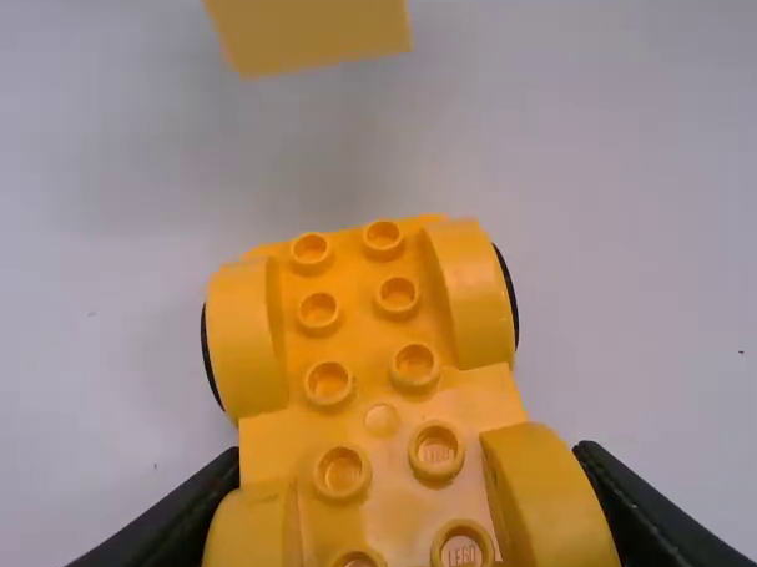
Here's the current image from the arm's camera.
Q1. How far ahead of your fingertips is the block, counting only the way the gripper faces? Report lengths in mm.
A1. 25mm along the approach axis.

Q2. With depth held fixed, what translation aligns the gripper with the block? Report lengths in mm.
A2. Jog 17mm left and 78mm up.

